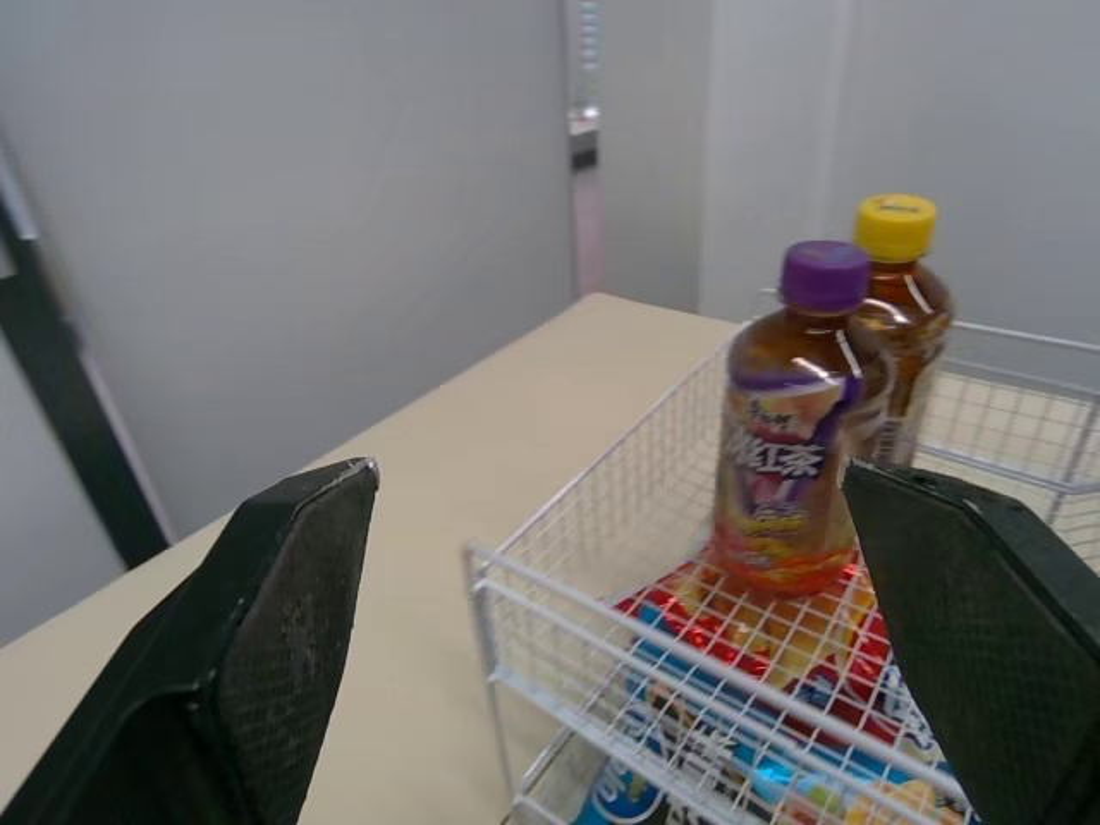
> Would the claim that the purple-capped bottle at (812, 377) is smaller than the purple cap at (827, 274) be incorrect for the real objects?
yes
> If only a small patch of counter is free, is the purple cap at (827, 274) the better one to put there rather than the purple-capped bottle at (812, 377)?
yes
